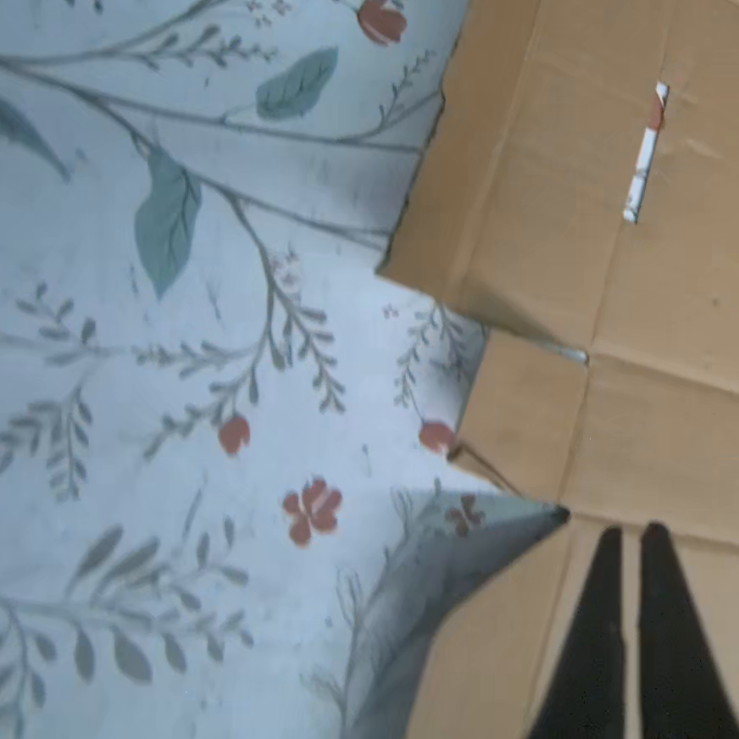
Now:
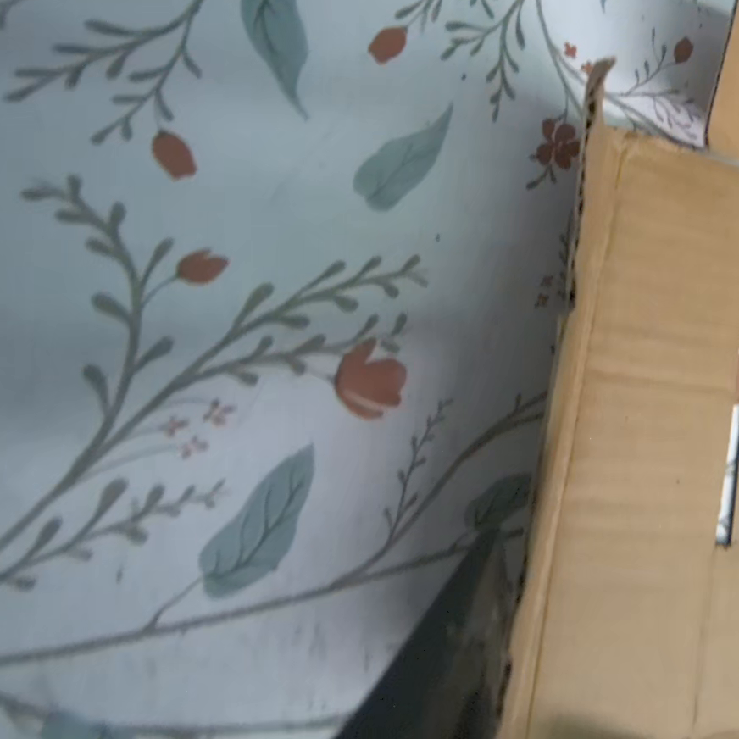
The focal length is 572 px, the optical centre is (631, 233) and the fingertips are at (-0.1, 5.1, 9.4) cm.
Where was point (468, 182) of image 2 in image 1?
out of view
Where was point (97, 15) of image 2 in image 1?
out of view
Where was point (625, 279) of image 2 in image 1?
[570, 5]
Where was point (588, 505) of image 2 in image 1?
[525, 151]
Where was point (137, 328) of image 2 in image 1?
out of view
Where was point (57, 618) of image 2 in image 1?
[167, 93]
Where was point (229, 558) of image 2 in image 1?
[274, 97]
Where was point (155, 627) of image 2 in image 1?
[224, 122]
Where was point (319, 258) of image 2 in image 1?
out of view
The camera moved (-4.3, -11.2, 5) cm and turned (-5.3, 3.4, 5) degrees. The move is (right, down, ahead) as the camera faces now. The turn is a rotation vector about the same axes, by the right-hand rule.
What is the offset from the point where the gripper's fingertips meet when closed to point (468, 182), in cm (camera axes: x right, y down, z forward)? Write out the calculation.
Same point in image 1: out of view, so can't triangulate
Depth ≈ 15.0 cm
Right of the camera = (x - centre x) * depth / focal length = (468 - 631) * 15.0 / 572 = -4.3 cm
Down from the camera = (y - centre y) * depth / focal length = (182 - 233) * 15.0 / 572 = -1.3 cm
From the fingertips = (right, down, depth) - fingertips = (-4.3, -1.3, 15.0) - (-0.1, 5.1, 9.4) = (-4.2, -6.4, 5.6) cm
Would the fingertips close on that exact spot? no
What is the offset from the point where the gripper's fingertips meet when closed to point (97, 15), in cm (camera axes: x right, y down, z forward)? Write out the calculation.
Same point in image 1: out of view, so can't triangulate
Depth ≈ 12.0 cm
Right of the camera ≈ -11.3 cm
Down from the camera ≈ -4.3 cm
From the fingertips = (right, down, depth) - fingertips = (-11.3, -4.3, 12.0) - (-0.1, 5.1, 9.4) = (-11.2, -9.4, 2.6) cm
Would the fingertips close on that exact spot? no
